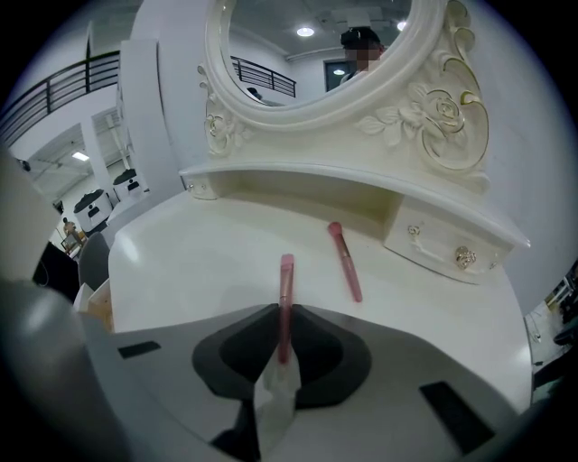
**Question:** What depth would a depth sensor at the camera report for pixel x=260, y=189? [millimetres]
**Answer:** Pixel x=260, y=189 sits 347 mm from the camera.

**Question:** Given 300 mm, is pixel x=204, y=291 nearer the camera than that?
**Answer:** Yes.

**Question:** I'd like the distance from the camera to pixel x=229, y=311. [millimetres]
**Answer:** The distance from the camera to pixel x=229, y=311 comes out to 112 mm.

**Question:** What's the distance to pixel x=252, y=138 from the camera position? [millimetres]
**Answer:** In this image, the depth of pixel x=252, y=138 is roughly 286 mm.

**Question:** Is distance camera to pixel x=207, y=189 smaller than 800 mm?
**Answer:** Yes.

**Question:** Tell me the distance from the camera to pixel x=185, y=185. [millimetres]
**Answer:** By my estimate, pixel x=185, y=185 is 853 mm from the camera.

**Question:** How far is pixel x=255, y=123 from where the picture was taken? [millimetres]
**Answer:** Measured from the camera, pixel x=255, y=123 is 249 mm away.

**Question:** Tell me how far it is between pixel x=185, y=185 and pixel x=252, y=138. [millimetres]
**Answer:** The vector from pixel x=185, y=185 to pixel x=252, y=138 has a length of 897 mm.

